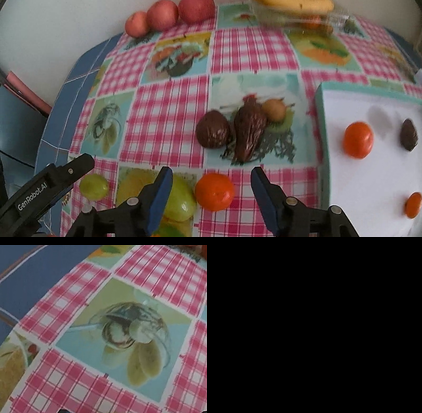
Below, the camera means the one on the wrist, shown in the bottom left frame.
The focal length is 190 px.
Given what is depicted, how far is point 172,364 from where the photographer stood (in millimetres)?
180

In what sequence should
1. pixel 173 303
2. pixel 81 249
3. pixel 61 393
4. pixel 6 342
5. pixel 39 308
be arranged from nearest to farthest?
1. pixel 61 393
2. pixel 6 342
3. pixel 39 308
4. pixel 173 303
5. pixel 81 249

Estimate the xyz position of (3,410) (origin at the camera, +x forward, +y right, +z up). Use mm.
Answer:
(141, -94, -68)

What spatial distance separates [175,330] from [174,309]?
31 mm

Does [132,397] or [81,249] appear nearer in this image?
[132,397]

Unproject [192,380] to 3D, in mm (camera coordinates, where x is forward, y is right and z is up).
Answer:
(172, 92, -53)

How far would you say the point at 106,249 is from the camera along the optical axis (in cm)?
26.9

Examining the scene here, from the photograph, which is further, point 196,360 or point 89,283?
point 89,283

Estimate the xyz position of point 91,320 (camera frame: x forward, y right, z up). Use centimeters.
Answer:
(19.8, -1.3, 0.9)

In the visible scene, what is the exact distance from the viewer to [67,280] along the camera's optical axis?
22.7cm

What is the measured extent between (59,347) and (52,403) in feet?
0.18

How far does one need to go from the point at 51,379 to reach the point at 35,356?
1.16 inches

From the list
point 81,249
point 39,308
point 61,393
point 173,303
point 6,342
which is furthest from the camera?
point 81,249

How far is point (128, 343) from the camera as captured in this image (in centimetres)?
18.8

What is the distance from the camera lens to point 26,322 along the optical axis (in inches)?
7.50

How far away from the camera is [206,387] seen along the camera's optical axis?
17.0 cm

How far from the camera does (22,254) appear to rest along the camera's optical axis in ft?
0.83

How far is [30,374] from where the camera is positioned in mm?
162

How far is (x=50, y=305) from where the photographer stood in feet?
0.67

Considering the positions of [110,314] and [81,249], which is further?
[81,249]

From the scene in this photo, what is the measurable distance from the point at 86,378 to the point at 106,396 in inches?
0.96

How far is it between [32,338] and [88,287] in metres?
0.09

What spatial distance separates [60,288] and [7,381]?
0.12 metres
